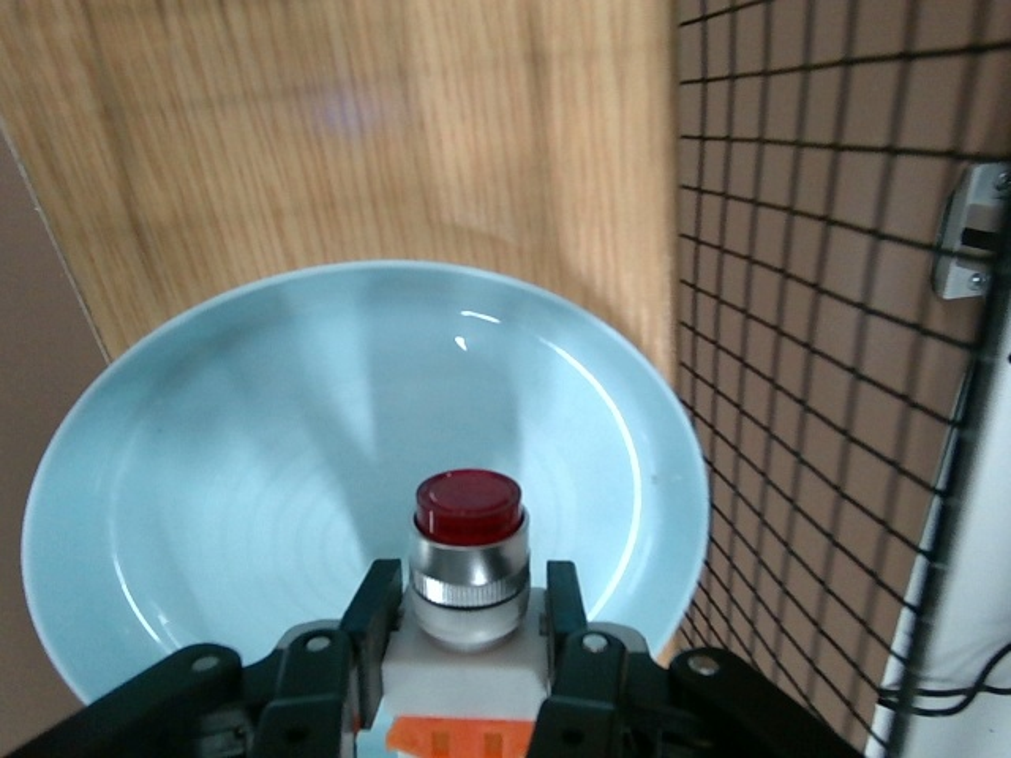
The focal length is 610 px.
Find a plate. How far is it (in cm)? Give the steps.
Position in the image: (223, 488)
Edge pixels: (30, 498), (696, 440)
Apparent span = sqrt((696 - 30)**2 + (498 - 440)**2) = 669 px
Actual span ~ 16.6 cm
Distance from the camera = focal length * actual span / apparent span = 610 * 16.6 / 669 = 15.1 cm
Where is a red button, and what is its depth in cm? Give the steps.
Position in the image: (468, 506)
Edge pixels: (417, 507), (520, 507)
Apparent span = 520 - 417 = 103 px
Actual span ~ 2.2 cm
Distance from the camera = focal length * actual span / apparent span = 610 * 2.2 / 103 = 13.0 cm
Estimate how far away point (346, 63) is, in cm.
13.4
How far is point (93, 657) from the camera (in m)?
0.164
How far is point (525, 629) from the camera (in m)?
0.140
